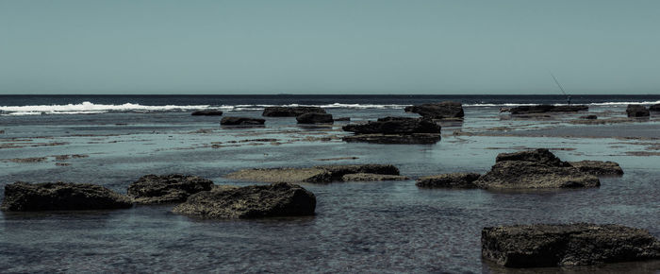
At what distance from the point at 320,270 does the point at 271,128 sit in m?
38.6

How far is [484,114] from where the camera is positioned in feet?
253

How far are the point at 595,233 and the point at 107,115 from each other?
234 ft

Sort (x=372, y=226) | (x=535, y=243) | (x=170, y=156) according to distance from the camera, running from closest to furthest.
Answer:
(x=535, y=243) → (x=372, y=226) → (x=170, y=156)

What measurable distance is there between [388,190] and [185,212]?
470 cm

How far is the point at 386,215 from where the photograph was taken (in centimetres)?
1195

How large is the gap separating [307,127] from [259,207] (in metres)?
35.4

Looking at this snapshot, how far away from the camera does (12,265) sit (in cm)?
866

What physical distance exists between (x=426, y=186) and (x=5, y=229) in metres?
8.69

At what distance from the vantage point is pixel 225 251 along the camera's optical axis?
9.37 metres

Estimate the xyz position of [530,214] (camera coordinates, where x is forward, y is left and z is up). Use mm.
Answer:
(11992, -3444, -1321)

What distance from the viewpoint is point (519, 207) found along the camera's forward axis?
41.7ft

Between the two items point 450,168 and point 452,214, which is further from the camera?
point 450,168

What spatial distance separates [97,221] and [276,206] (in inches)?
119

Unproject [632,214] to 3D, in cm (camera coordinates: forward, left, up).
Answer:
(1187, -514, -131)

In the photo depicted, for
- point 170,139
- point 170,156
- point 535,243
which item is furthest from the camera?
point 170,139

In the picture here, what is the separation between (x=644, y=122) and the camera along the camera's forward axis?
5038 cm

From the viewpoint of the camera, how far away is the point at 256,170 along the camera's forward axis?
18094mm

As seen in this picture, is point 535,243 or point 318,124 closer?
point 535,243

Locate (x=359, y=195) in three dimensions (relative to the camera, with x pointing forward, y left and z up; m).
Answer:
(14.45, -0.62, -1.20)

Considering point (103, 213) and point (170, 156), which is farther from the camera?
point (170, 156)

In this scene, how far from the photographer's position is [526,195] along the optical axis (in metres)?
14.2

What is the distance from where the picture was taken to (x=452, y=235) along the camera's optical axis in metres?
10.3
